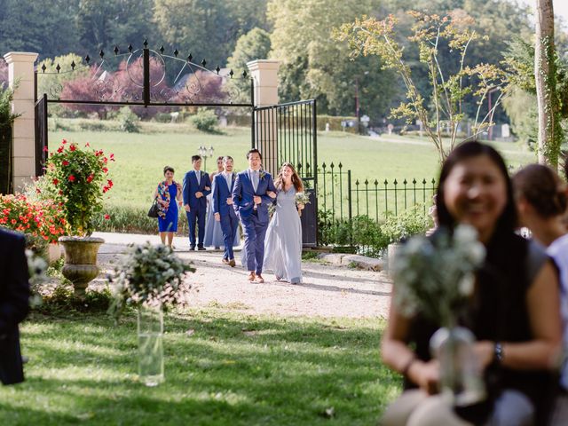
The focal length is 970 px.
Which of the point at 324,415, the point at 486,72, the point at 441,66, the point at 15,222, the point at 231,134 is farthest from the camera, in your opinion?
the point at 441,66

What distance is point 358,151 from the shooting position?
59844mm

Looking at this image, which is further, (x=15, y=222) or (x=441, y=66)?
(x=441, y=66)

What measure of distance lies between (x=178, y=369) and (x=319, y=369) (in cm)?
106

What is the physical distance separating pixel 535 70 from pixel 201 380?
9.65 metres

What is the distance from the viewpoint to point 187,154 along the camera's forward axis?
52719mm

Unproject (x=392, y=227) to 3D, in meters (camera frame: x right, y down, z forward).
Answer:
(1.98, 0.27, 17.72)

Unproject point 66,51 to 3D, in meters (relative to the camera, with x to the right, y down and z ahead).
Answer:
(-15.49, -11.45, 69.06)

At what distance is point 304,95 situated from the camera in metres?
66.2

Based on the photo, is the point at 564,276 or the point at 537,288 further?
the point at 564,276

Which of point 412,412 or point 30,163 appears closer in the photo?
point 412,412

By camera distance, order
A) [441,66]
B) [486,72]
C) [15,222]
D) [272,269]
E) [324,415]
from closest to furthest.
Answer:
[324,415], [15,222], [272,269], [486,72], [441,66]

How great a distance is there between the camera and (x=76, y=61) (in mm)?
60531

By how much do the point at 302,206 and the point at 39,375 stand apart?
7.29 m

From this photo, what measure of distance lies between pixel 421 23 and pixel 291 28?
4415 cm

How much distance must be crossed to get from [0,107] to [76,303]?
8.28 m

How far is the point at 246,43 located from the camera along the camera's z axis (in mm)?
74062

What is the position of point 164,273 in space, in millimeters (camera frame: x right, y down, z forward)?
(-876, 446, 7129)

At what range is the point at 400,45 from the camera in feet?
238

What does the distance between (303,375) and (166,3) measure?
71418 millimetres

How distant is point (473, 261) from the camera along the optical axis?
2.72 metres

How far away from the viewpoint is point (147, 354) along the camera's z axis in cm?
661

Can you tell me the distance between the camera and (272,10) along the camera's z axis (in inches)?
2918
